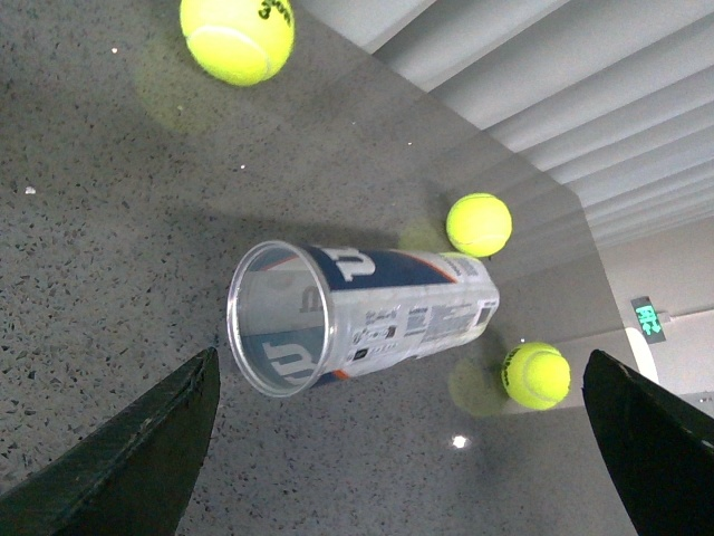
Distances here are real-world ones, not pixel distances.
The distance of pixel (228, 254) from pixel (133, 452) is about 20.3 cm.
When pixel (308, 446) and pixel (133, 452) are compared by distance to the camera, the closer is pixel (133, 452).
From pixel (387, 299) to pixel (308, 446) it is 10.3 cm.
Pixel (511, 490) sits 42.5 cm from the camera.
